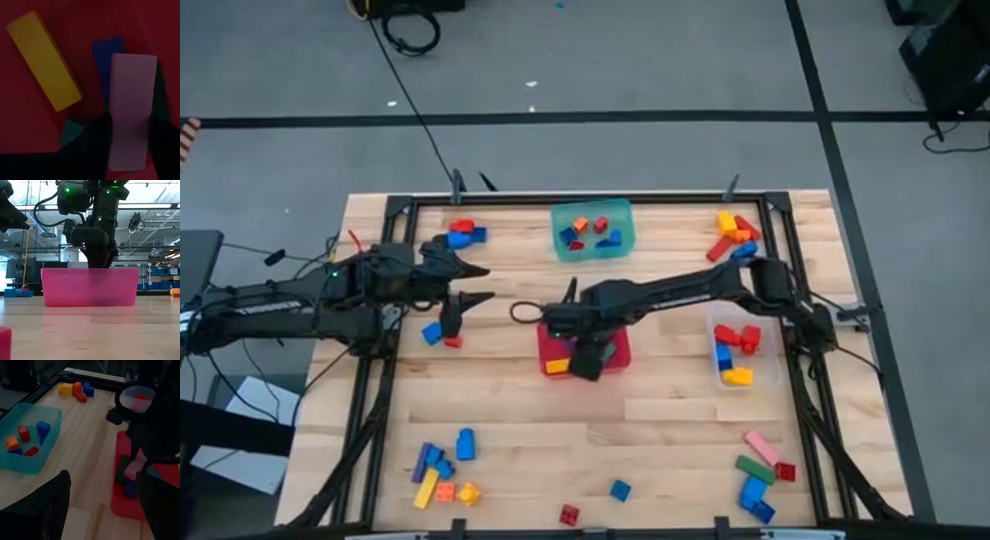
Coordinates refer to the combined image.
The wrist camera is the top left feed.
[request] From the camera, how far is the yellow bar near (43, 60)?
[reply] 13.2 centimetres.
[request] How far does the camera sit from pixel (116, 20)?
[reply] 13.6 centimetres.
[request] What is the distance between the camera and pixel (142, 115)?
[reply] 9.4 centimetres.
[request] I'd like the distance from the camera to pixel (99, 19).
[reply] 13.7 centimetres.
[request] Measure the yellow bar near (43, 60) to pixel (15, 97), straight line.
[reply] 5.1 centimetres.
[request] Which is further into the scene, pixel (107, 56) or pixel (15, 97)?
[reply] Pixel (15, 97).
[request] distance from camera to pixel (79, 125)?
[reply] 13.8 centimetres.
